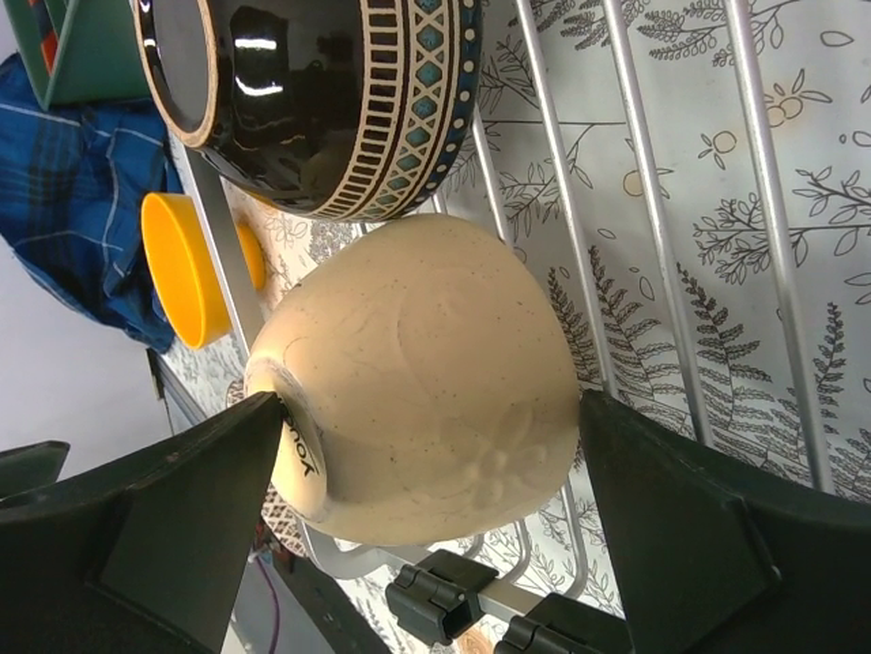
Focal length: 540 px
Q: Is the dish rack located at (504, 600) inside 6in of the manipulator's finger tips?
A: yes
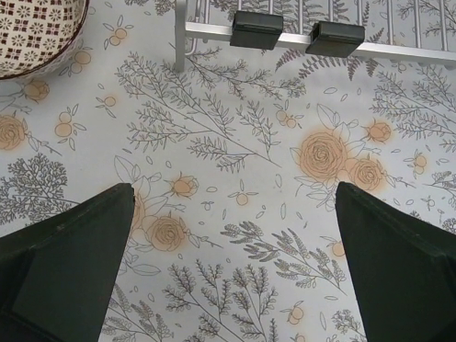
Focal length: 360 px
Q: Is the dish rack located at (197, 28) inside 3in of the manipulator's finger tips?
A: no
